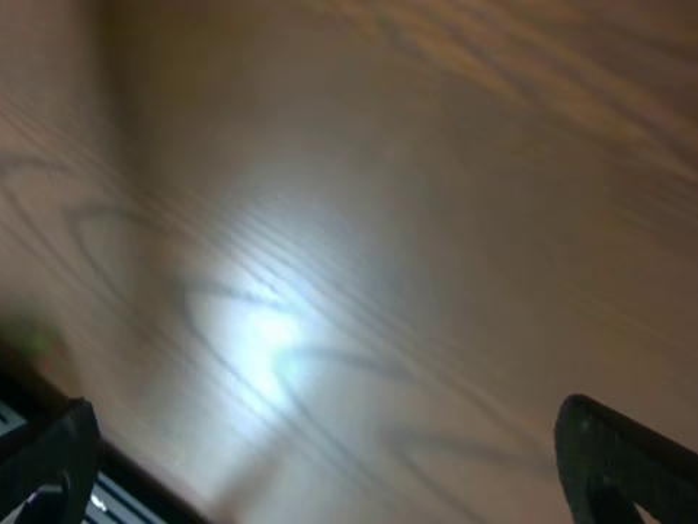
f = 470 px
Depth check: is the spot at pixel (x=105, y=210) in front of the spot at pixel (x=426, y=157) from the camera's point of view?
No
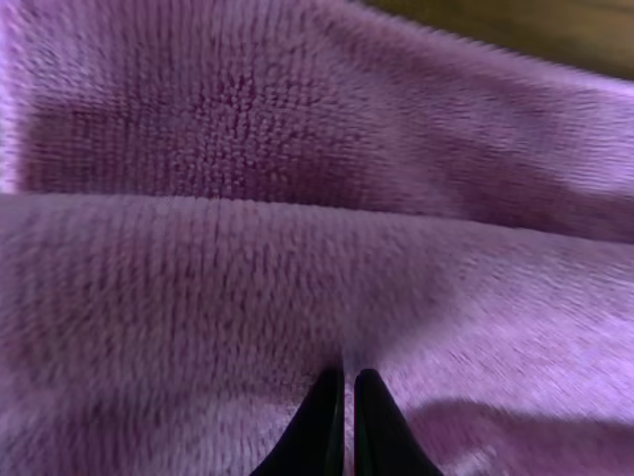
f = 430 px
Depth check: is the spot at pixel (x=316, y=417) in front of the spot at pixel (x=318, y=198) from the camera's point of view?
Yes
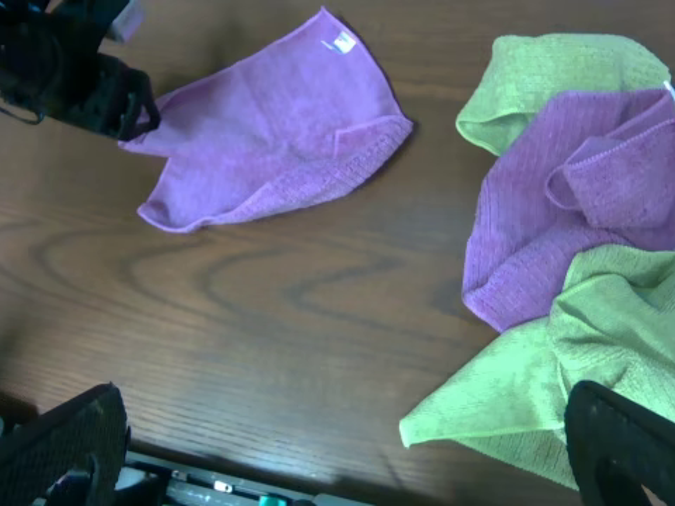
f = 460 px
Depth check: is the spot at pixel (x=317, y=41) in front of the spot at pixel (x=574, y=153) from the camera's point of view?
No
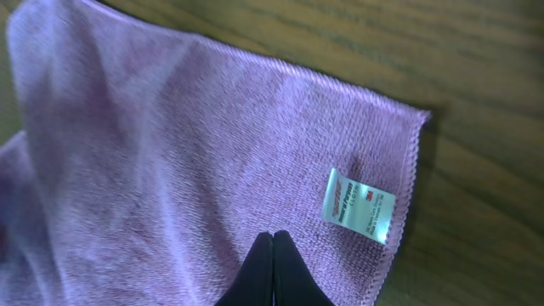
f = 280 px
Depth check: is the spot at pixel (x=431, y=112) in front of the spot at pixel (x=97, y=229) from the camera's point of view?
Yes
